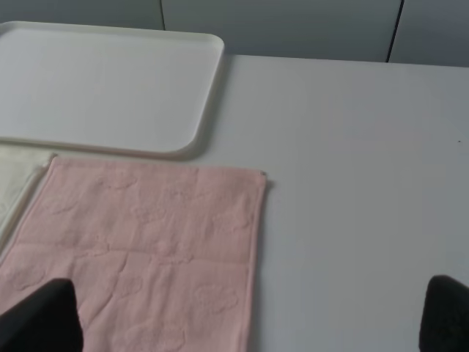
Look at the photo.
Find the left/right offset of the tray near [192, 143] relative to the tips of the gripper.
left by 4.1 centimetres
